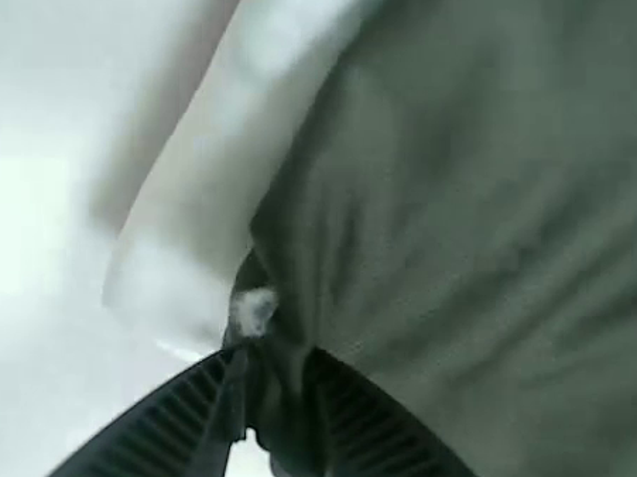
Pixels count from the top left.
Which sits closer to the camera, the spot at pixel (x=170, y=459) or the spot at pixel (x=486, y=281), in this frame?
spot at pixel (x=170, y=459)
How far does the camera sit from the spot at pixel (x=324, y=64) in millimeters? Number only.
159
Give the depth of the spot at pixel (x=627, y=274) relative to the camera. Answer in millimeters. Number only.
181
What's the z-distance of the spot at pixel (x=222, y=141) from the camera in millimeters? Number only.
158
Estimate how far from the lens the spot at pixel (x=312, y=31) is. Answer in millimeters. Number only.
154
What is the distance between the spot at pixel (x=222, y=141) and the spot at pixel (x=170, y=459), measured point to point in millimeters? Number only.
85
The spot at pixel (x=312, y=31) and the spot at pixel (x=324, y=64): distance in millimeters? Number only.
8
